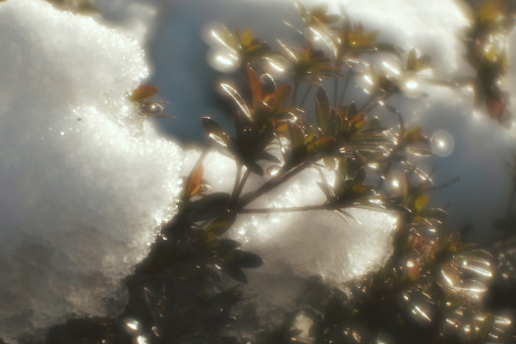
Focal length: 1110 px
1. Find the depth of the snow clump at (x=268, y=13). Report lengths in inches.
26.9
